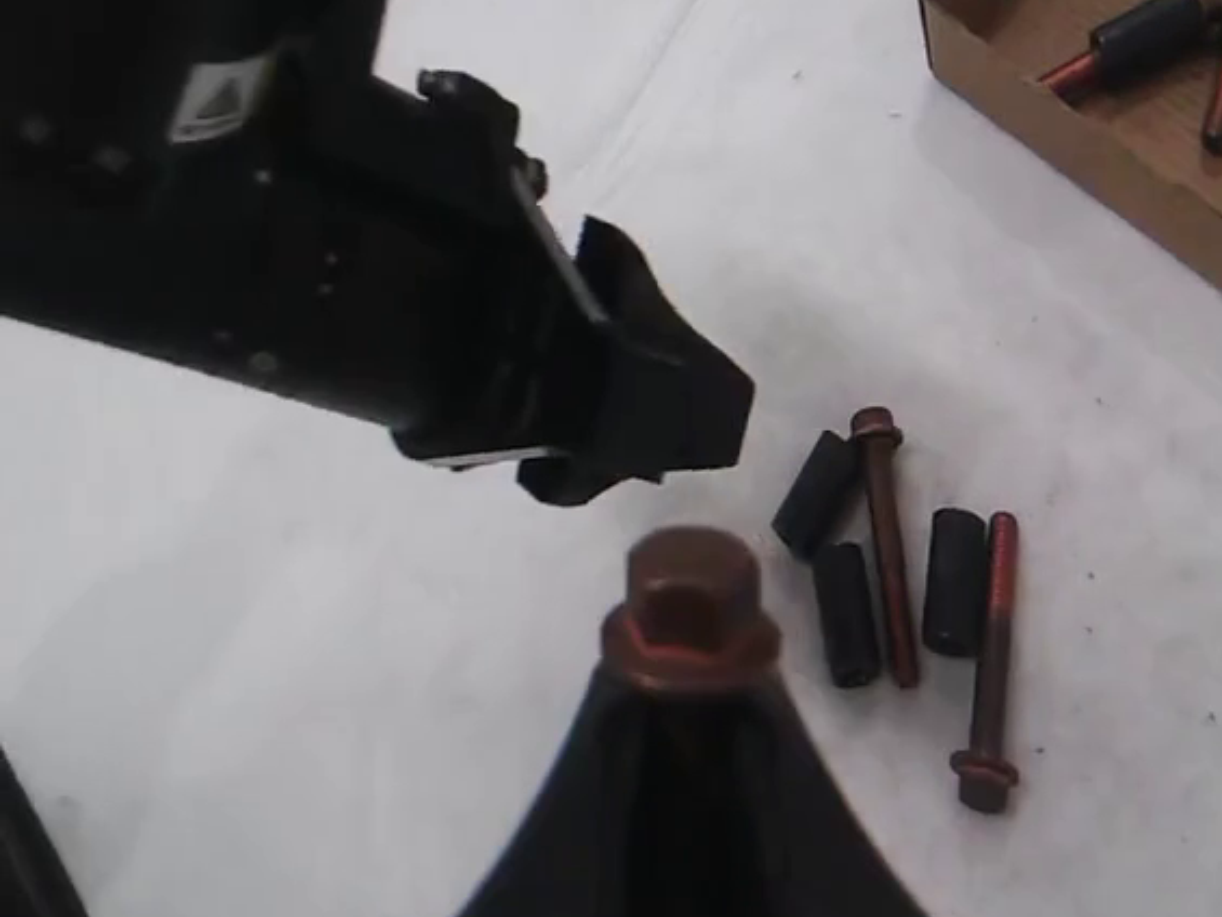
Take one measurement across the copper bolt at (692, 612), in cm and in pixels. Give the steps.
Actual size ≈ 1.7 cm
Opposite edges: (692, 528), (692, 693)
Apparent size = 693 − 528 = 165 px
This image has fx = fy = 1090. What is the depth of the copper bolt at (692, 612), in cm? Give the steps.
Distance from the camera = focal length × actual size ÷ apparent size = 1090 × 1.7 ÷ 165 = 11.2 cm
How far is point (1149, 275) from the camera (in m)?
0.35
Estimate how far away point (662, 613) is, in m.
0.10
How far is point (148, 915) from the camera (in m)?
0.38
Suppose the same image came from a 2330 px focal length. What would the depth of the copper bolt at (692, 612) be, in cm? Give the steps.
Distance from the camera = focal length × actual size ÷ apparent size = 2330 × 1.7 ÷ 165 = 24.0 cm
